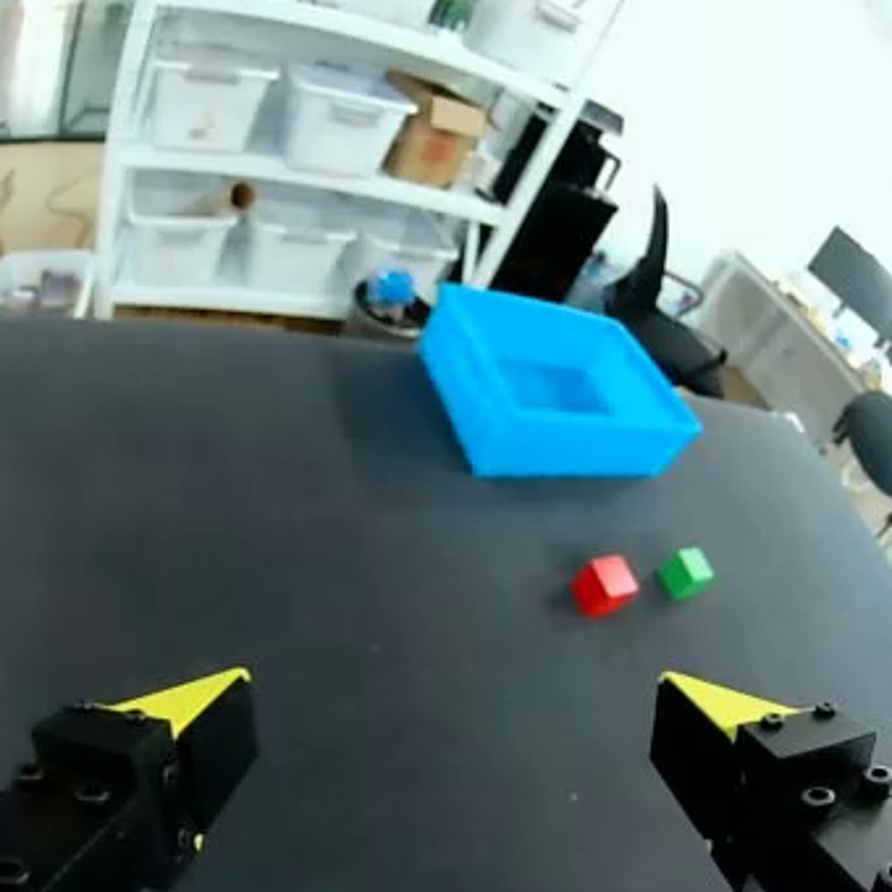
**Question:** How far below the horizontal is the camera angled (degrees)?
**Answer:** 38

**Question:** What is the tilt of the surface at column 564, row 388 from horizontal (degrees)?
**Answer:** 4

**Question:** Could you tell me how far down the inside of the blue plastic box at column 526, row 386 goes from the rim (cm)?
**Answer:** 6.7

